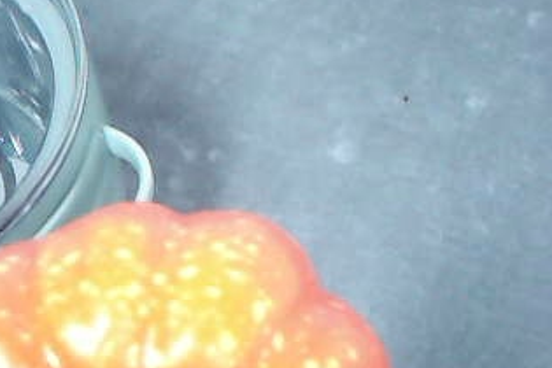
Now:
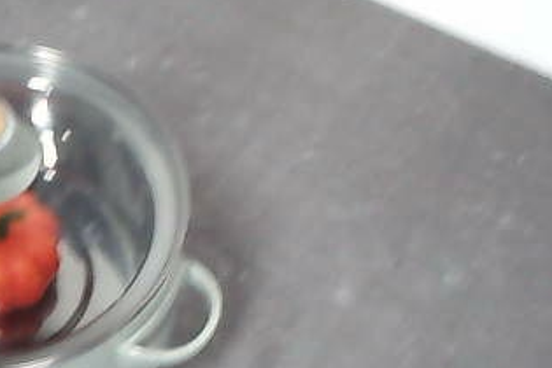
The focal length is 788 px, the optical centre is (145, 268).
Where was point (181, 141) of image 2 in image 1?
[117, 12]
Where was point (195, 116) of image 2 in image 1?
out of view
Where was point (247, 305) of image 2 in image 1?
[222, 187]
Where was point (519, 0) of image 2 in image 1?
out of view
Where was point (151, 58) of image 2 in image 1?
out of view
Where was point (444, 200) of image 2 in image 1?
[451, 12]
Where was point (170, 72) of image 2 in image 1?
out of view
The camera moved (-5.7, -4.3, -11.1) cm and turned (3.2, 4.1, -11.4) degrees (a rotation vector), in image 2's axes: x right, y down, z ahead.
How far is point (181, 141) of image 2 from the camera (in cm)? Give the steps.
Match in image 1: (117, 12)
Lens distortion: small
Without the rotation = (117, 12) rotated by (-3.2, -4.1, 11.4) degrees = (108, 53)
Parallax in y = 53 − 141 = -88 px
Pixels from centre = 53 − 268 = -215 px
Depth = (focal length × move down − pixels from centre × move ahead) / parallax = (788 × (-4.3) − (-215) × (-11.1)) / (-88) = (-3388.4 − 2386.5) / (-88) = -5774.9 / (-88) = 65.6 cm
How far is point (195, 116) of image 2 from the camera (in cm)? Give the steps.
Match in image 1: out of view, so can't triangulate
Depth by eye ≈ 68.3 cm
